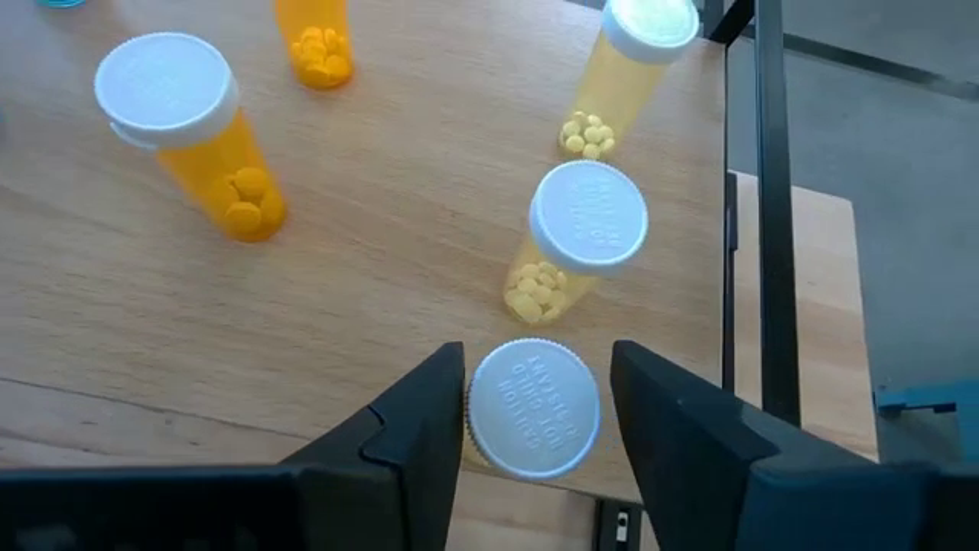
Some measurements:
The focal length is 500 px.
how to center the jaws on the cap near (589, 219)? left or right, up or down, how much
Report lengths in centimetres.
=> 0.9 centimeters right and 2.9 centimeters up
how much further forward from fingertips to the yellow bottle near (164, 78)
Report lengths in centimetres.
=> 1.8 centimeters
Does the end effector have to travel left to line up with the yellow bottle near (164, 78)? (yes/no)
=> yes
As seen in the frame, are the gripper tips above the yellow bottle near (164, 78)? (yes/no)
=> no
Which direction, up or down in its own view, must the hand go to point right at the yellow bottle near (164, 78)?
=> up
